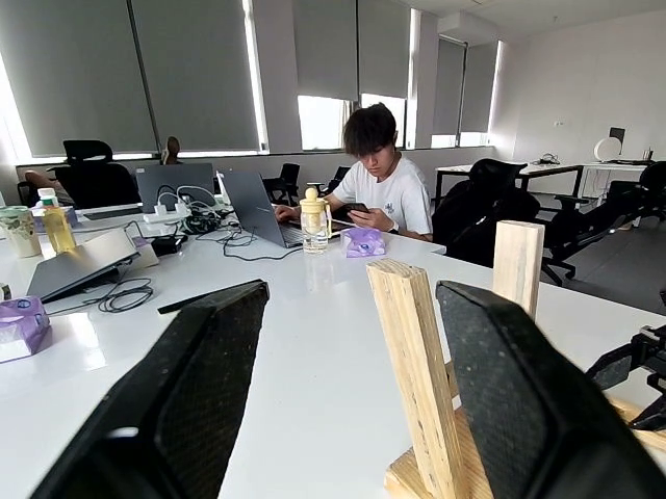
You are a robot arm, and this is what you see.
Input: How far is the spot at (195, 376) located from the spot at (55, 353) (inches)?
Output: It's about 24.7in.
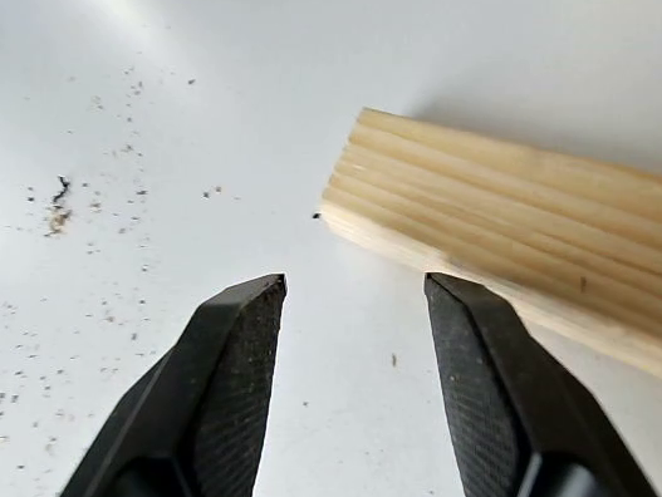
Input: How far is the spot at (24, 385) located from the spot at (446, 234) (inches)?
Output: It's about 6.8in.
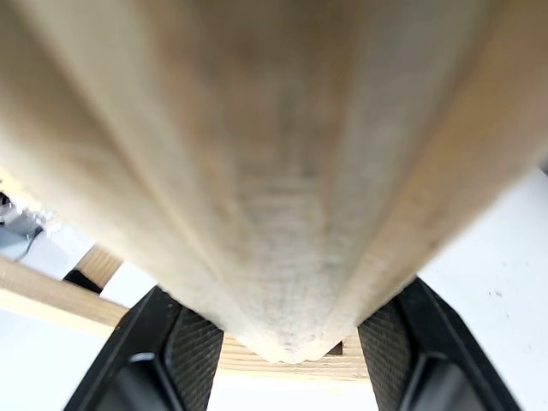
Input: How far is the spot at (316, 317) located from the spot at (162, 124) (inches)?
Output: It's about 2.2in.
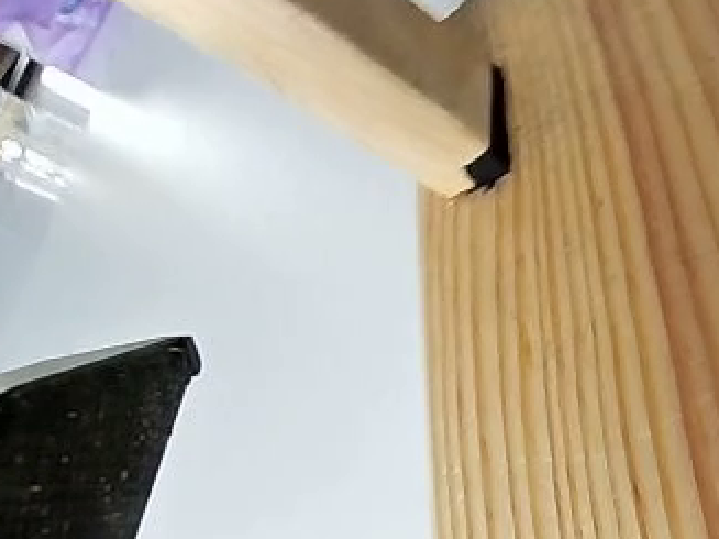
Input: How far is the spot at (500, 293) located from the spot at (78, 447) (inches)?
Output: It's about 4.4in.
